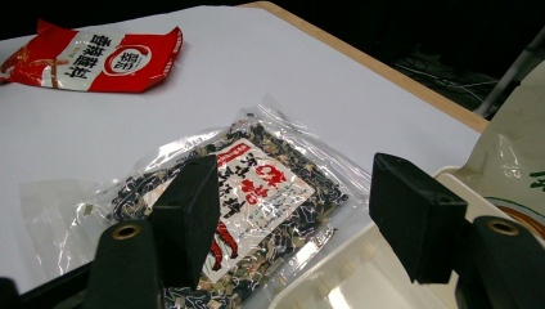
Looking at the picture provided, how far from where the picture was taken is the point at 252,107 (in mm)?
361

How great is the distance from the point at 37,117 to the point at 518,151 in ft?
1.53

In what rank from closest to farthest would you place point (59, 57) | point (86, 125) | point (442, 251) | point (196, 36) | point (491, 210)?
point (442, 251) < point (491, 210) < point (86, 125) < point (59, 57) < point (196, 36)

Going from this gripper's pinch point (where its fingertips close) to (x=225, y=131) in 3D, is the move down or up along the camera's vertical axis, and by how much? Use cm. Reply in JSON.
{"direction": "up", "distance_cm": 3.2}

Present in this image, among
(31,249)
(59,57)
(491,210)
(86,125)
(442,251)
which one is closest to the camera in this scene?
(442,251)

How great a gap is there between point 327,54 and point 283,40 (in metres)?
0.09

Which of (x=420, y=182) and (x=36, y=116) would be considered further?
(x=36, y=116)

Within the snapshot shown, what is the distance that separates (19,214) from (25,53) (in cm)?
25.5

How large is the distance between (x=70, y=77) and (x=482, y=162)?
1.547ft

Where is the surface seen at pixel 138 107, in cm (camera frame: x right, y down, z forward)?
(-16.7, -5.9, 34.7)

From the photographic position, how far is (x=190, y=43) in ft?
1.55

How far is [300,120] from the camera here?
0.35 meters

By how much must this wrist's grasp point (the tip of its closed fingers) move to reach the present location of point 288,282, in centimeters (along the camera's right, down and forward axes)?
(0.3, 8.9, 9.5)

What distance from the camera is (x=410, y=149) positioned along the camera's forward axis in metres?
0.33

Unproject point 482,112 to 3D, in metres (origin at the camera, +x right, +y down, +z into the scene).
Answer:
(1.145, -0.228, 1.508)

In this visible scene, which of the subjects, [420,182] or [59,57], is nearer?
[420,182]

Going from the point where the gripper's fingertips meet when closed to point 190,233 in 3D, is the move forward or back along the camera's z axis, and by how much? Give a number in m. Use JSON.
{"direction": "back", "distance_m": 0.043}

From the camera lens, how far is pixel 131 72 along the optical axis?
0.39m

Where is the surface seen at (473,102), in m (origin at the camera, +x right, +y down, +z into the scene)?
(1.199, -0.310, 1.650)

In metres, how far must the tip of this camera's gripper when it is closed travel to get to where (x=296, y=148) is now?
0.19

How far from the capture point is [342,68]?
0.45 m

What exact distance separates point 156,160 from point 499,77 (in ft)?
7.28

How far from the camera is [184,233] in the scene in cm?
6.8

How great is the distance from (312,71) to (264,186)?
0.25 m

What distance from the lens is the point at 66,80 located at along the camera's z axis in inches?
14.30

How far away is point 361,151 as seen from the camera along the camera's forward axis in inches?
12.84

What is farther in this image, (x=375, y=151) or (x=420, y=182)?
(x=375, y=151)
